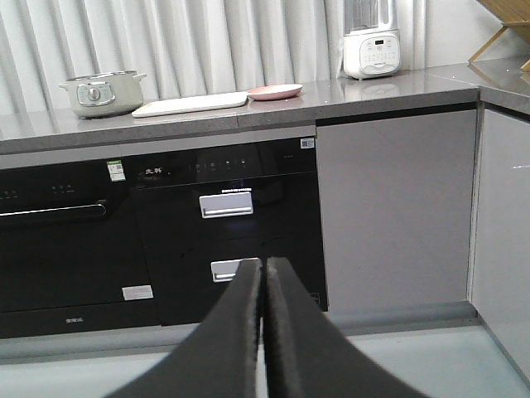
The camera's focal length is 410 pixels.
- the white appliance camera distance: 1.53 m
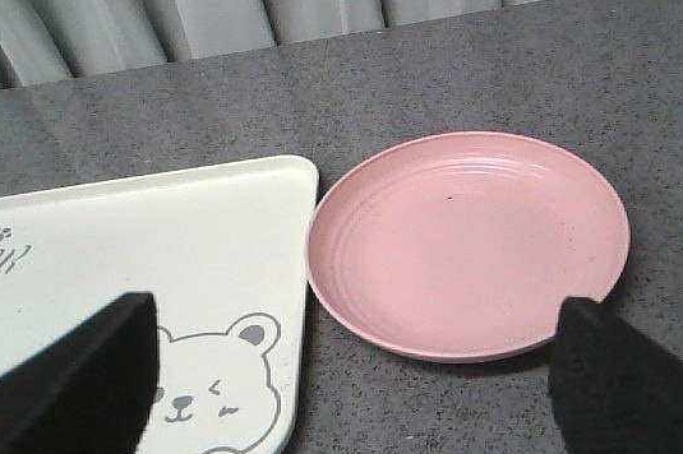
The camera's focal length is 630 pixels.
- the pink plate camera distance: 0.42 m
